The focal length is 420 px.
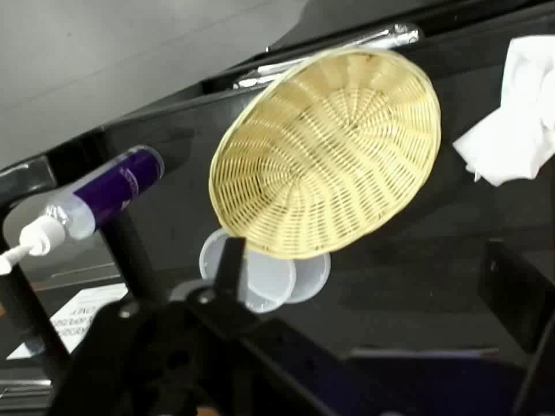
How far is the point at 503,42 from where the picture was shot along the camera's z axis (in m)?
0.358

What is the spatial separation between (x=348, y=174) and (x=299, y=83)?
11.1 centimetres

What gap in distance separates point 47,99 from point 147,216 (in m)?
1.199

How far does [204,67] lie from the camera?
1.290m

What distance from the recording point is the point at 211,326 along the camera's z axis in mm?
102

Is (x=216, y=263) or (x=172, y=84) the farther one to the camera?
(x=172, y=84)

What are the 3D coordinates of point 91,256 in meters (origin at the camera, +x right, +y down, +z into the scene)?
(-0.707, 0.186, 1.632)

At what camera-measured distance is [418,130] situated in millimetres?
377

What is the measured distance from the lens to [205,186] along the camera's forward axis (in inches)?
19.47

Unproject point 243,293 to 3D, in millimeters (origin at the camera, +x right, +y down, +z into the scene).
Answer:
(-11, 27, 136)

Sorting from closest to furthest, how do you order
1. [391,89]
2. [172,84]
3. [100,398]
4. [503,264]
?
[100,398] → [503,264] → [391,89] → [172,84]

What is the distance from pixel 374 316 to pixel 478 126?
24.9 cm

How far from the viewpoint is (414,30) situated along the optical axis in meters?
0.381

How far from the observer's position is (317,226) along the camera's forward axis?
0.447 m

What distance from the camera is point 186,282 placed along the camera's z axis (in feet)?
1.855

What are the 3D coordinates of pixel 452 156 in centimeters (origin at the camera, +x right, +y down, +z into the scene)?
(17.0, -5.0, 40.6)

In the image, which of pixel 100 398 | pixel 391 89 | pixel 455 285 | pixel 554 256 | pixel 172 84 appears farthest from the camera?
pixel 172 84

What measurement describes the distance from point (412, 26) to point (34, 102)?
1492 millimetres

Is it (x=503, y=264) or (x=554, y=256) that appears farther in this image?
(x=554, y=256)

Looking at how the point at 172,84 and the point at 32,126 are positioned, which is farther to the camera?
the point at 32,126

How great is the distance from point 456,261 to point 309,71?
0.835 ft

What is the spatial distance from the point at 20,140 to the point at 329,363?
1.799 m

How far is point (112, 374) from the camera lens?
0.085 meters
